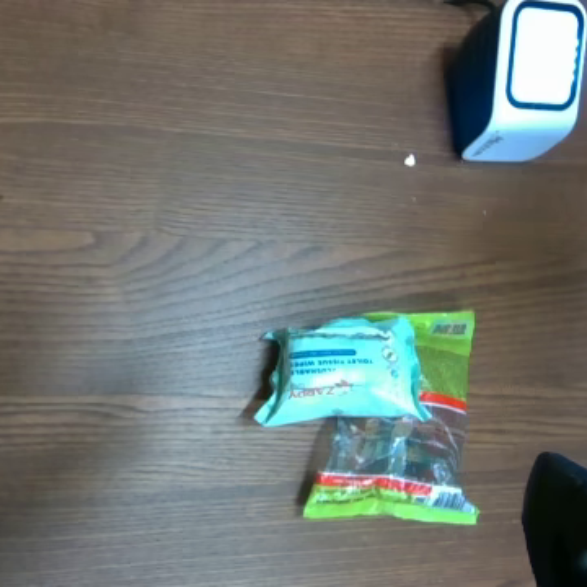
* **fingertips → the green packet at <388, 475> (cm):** 35
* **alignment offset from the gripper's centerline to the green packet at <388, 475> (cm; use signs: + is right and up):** 12, -23
